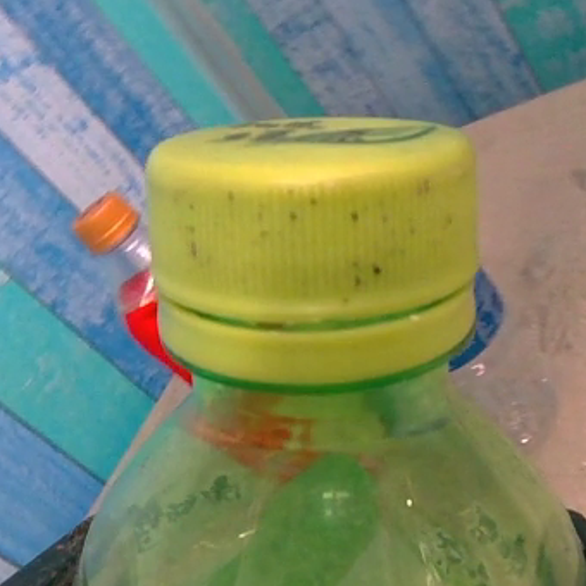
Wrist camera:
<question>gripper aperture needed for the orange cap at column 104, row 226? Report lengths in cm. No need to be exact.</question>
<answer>The span of the orange cap at column 104, row 226 from edge to edge is 3 centimetres.</answer>
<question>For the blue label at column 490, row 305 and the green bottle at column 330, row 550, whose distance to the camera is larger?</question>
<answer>When the blue label at column 490, row 305 and the green bottle at column 330, row 550 are compared by camera distance, the farther is the blue label.</answer>
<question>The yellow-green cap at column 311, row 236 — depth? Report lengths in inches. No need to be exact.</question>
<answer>The depth of the yellow-green cap at column 311, row 236 is 2 inches.</answer>
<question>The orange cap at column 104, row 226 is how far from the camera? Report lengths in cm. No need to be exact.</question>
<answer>In camera coordinates, the orange cap at column 104, row 226 has a depth of 33 centimetres.</answer>
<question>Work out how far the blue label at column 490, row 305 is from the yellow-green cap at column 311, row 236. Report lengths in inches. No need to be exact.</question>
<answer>Measured in 3D, the distance from the blue label at column 490, row 305 to the yellow-green cap at column 311, row 236 is 11 inches.</answer>
